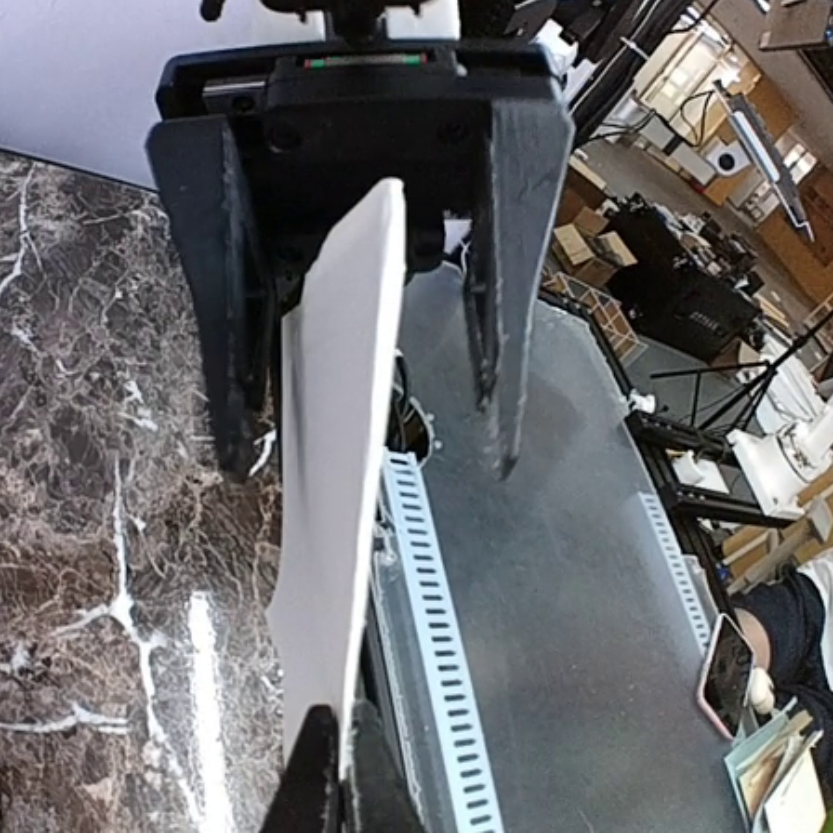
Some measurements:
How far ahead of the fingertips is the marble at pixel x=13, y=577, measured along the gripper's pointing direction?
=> ~17.9 cm
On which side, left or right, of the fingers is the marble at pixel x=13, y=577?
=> left
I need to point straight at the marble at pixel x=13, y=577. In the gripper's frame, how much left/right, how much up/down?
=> left 17.4 cm and down 13.3 cm
